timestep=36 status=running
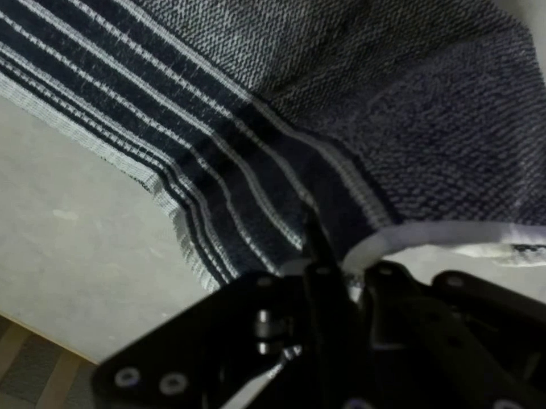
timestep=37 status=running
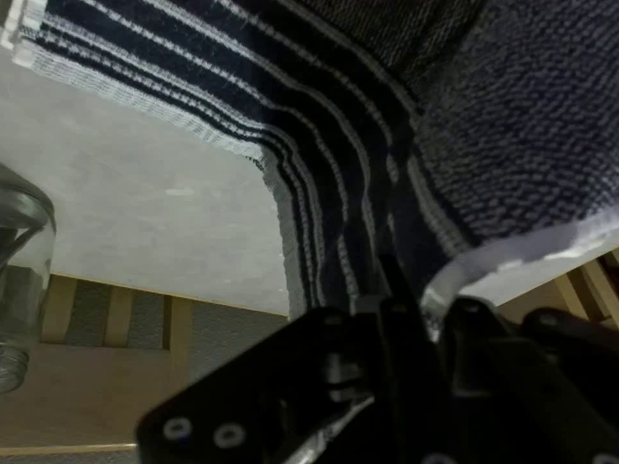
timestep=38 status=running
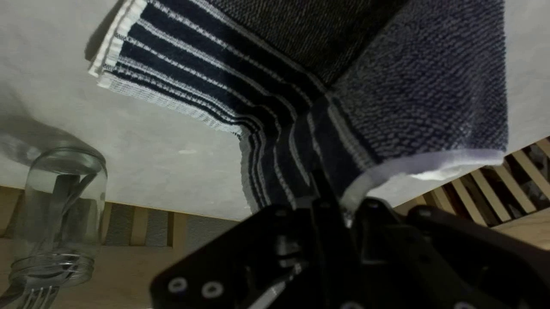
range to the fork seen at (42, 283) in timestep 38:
28.2 centimetres
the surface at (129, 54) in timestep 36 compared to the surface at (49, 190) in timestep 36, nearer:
the surface at (129, 54) in timestep 36
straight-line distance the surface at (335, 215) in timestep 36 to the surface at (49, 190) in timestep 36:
30.2 centimetres
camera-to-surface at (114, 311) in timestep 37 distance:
54.5 centimetres
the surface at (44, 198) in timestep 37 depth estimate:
37.6 centimetres
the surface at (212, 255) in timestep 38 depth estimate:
9.6 centimetres
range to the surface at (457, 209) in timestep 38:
112.0 centimetres
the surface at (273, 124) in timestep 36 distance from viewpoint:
30.8 centimetres
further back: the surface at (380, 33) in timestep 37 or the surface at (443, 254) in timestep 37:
the surface at (380, 33) in timestep 37
